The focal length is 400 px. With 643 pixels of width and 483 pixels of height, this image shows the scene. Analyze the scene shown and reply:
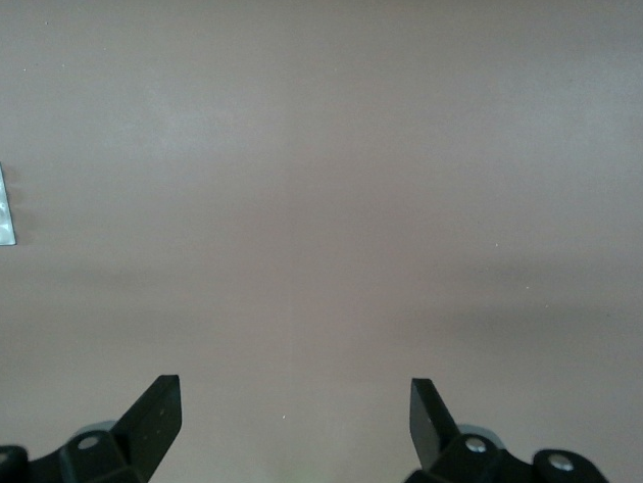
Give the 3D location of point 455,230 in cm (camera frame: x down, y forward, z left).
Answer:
(-1.6, 57.0, -19.5)

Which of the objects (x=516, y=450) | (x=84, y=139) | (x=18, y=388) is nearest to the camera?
(x=84, y=139)

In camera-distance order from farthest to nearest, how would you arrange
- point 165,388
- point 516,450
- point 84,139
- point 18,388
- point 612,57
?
point 18,388 → point 516,450 → point 84,139 → point 612,57 → point 165,388

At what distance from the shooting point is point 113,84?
22.33 inches

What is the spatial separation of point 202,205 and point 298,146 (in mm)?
168

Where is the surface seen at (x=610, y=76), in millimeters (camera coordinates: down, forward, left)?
(-221, 520, -387)

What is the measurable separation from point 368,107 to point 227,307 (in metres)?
0.365

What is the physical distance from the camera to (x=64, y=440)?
0.676 metres

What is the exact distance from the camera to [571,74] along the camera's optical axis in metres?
0.523

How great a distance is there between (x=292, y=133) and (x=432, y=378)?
42.8 cm

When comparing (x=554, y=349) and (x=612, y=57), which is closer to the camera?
(x=612, y=57)

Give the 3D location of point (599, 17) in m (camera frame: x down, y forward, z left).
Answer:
(-0.292, 0.509, -0.363)

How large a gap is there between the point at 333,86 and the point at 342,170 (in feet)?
0.379

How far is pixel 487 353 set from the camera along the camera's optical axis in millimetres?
599

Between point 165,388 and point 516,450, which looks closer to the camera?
point 165,388

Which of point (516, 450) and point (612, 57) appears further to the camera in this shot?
point (516, 450)

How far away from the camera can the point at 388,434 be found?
63.4cm

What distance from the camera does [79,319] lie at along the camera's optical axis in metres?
0.636

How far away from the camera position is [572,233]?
55.9 centimetres

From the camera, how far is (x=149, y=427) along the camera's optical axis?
124 mm

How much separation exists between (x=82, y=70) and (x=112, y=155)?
125 mm

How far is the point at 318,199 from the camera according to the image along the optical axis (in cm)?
57.6

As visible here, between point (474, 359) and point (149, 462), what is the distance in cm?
56.8
